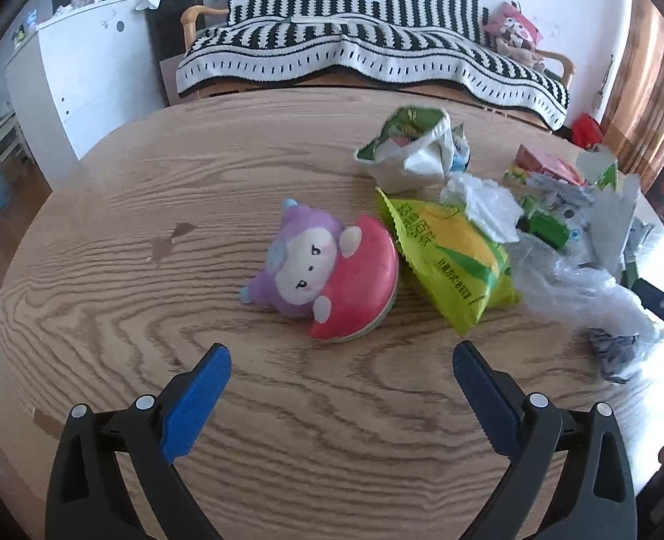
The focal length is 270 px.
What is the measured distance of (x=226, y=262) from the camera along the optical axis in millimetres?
164

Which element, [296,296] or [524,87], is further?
[524,87]

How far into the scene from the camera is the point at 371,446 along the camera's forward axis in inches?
4.28

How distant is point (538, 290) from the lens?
0.13m

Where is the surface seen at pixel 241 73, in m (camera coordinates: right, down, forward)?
(-0.325, -0.689, 0.741)

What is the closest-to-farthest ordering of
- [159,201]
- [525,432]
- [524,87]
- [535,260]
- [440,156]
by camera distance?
[525,432] → [535,260] → [440,156] → [159,201] → [524,87]

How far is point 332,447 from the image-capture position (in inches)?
4.27

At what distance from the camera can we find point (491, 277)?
98 millimetres

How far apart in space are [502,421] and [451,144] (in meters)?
0.16

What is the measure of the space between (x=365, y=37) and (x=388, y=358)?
0.99 m

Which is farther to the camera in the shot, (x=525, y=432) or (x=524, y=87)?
(x=524, y=87)

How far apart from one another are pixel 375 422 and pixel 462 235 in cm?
9.6

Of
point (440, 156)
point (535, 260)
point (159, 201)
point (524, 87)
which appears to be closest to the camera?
point (535, 260)

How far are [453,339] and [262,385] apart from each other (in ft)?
0.35

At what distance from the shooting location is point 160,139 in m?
0.26

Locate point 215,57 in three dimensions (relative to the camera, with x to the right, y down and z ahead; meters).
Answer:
(-0.418, -0.742, 0.677)

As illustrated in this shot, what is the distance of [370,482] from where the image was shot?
0.321 ft

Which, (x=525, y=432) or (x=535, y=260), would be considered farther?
(x=535, y=260)

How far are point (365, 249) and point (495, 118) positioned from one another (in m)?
0.39

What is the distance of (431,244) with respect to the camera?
0.371ft

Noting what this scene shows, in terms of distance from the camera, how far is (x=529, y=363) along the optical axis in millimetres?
129

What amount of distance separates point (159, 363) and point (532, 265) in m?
0.22

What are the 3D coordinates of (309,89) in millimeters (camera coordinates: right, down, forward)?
(-34, -259, 329)
